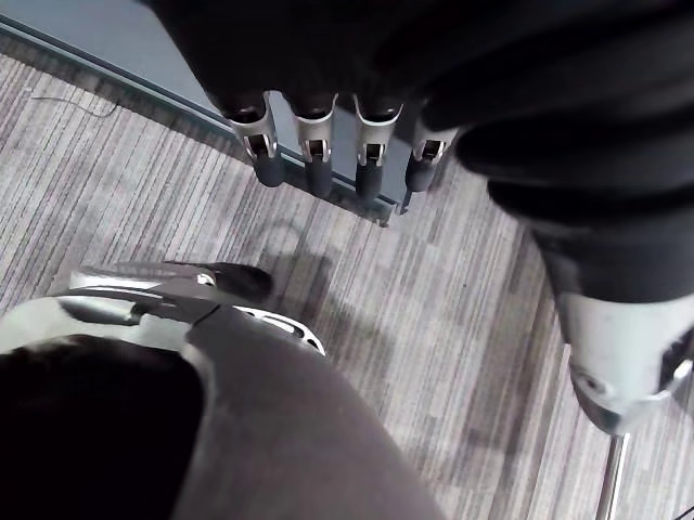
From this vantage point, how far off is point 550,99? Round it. 5 cm
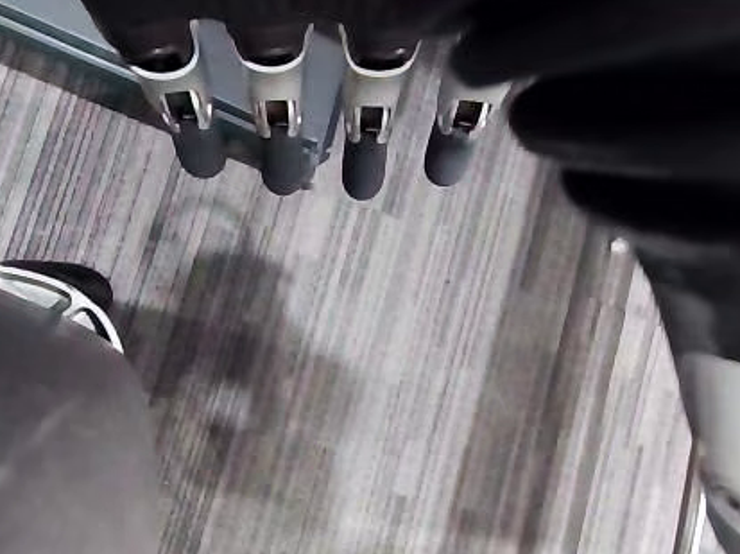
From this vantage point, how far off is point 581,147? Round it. 7 cm
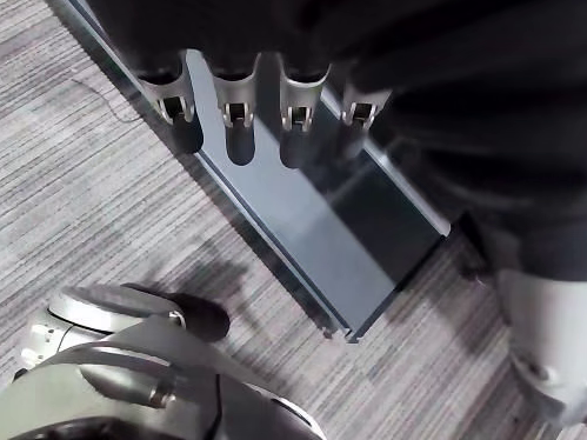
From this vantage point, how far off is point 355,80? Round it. 8 cm
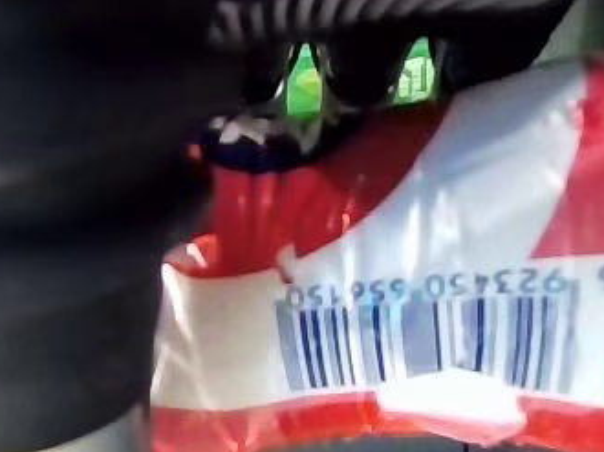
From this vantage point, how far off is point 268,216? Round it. 8 cm
